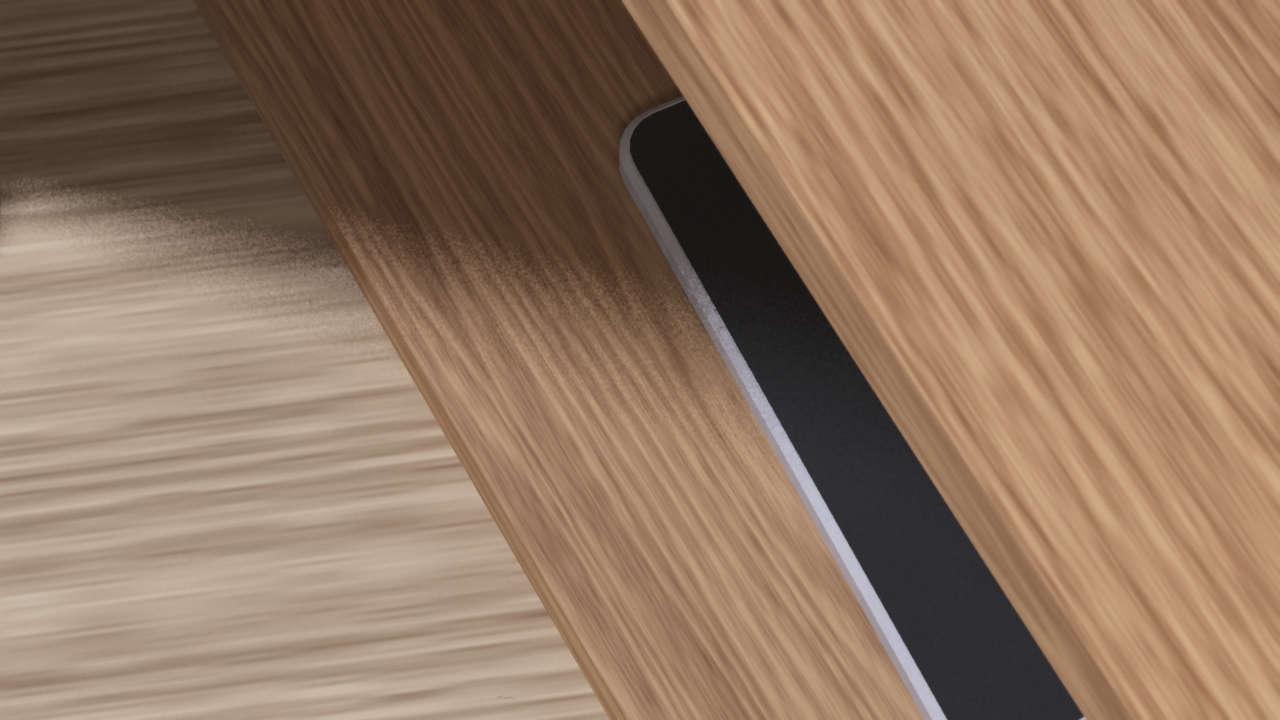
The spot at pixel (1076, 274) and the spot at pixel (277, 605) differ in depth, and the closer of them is the spot at pixel (1076, 274).
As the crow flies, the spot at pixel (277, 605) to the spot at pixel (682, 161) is twelve centimetres.
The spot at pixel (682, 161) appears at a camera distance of sixty-nine centimetres.
